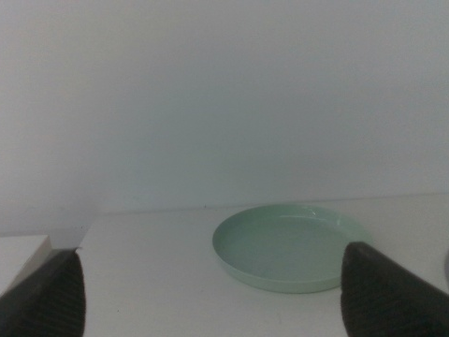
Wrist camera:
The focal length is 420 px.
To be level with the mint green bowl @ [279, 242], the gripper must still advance 35.5cm.
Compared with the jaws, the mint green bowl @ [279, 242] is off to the right.
